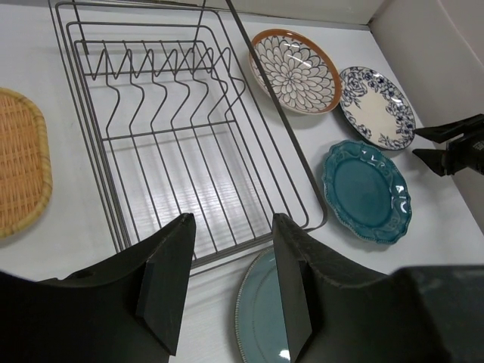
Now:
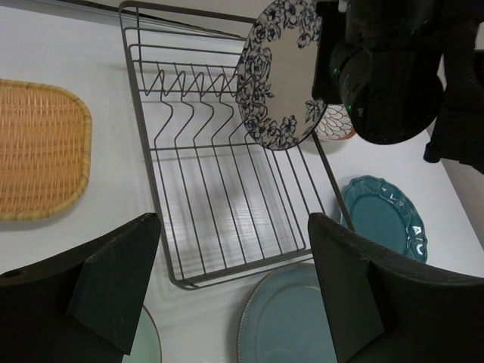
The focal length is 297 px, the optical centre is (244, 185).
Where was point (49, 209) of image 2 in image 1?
[12, 224]
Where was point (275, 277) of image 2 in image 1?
[265, 258]
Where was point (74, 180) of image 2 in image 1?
[36, 189]
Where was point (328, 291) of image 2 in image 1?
on the gripper
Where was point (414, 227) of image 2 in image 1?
[396, 186]
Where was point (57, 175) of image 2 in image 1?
[16, 186]
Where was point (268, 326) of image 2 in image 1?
[264, 306]
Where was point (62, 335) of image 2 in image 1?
on the gripper
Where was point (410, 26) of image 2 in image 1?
out of view
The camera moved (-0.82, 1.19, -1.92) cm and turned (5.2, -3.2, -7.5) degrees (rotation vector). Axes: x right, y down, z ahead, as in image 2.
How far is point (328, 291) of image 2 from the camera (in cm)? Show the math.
In image 1: it moves with the camera, so can't triangulate
Estimated depth ≈ 11.7 cm
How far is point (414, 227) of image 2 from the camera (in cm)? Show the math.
In image 1: (396, 186)
Lens distortion: small
Without the rotation = (396, 186) rotated by (-5.2, 3.2, 7.5) degrees = (416, 235)
Disparity in y = 235 - 227 = 8 px, too small to triangulate
Estimated depth ≈ 57.5 cm
